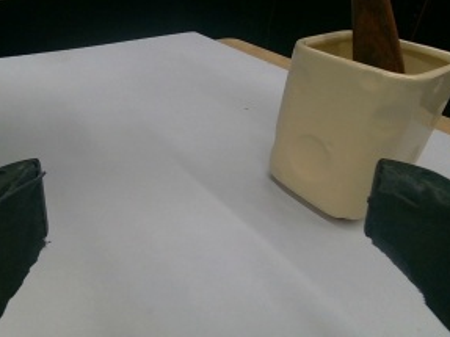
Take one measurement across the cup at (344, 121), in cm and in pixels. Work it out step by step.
Physical span ≈ 9.5 cm
Endpoints: (280, 105), (426, 143)
Span in pixels = √((426 − 280)² + (143 − 105)²) = 151 px
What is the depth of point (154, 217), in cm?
23.6
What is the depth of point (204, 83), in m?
0.439
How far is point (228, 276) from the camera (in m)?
0.197
